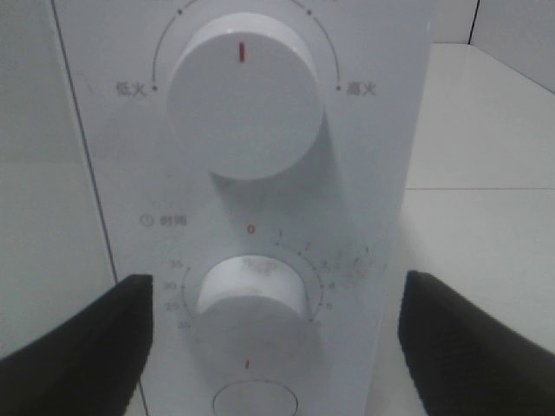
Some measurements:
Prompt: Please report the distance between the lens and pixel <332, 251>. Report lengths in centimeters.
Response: 14.1cm

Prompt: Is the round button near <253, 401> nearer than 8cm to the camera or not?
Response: nope

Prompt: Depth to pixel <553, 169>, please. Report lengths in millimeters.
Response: 472mm

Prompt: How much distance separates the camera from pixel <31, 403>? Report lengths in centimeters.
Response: 6.2cm

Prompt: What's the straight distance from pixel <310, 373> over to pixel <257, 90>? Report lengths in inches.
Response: 4.7in

